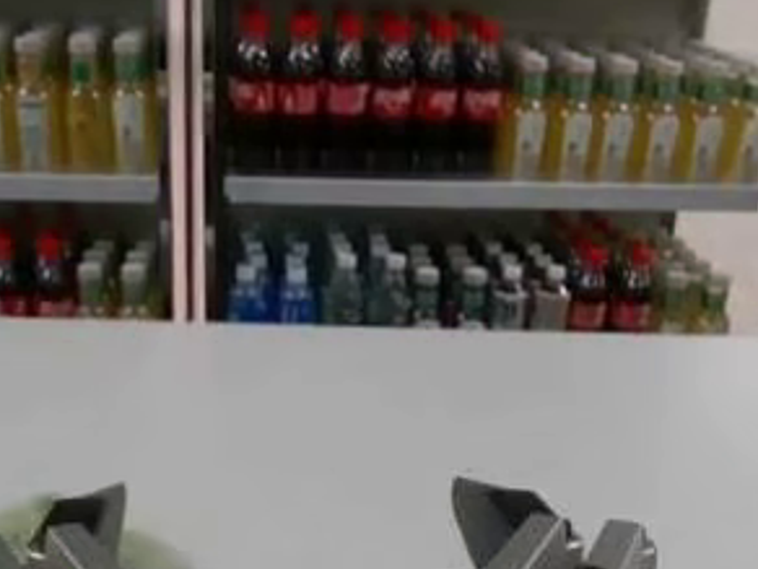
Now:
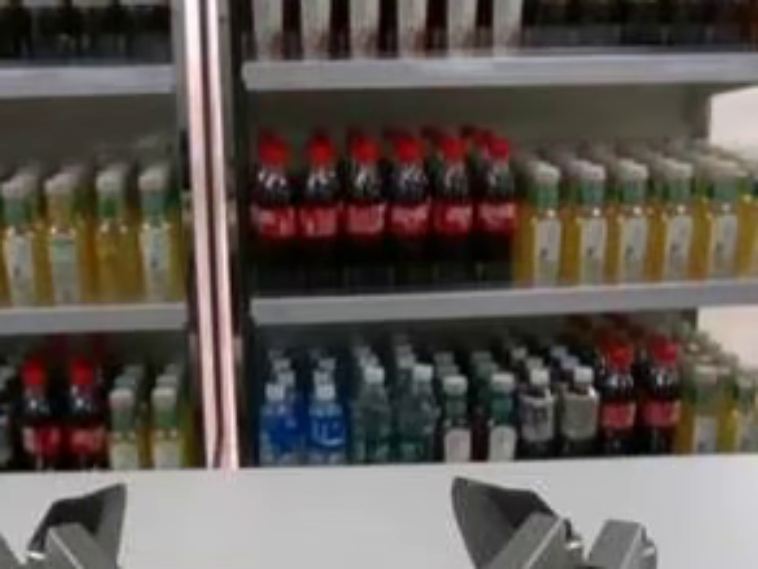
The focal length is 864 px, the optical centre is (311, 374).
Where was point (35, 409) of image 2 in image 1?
[0, 278]
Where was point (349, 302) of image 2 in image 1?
[325, 185]
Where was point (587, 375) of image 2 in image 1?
[561, 273]
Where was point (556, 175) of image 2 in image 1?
[545, 64]
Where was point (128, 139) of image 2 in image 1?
out of view
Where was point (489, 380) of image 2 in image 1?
[462, 273]
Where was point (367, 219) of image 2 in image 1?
[348, 99]
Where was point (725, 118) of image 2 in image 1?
[722, 17]
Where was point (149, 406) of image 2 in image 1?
[117, 281]
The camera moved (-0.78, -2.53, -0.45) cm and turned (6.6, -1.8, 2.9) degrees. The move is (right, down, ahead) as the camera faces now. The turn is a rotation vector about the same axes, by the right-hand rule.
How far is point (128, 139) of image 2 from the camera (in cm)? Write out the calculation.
Match in image 1: out of view, so can't triangulate
Estimated depth ≈ 160.8 cm
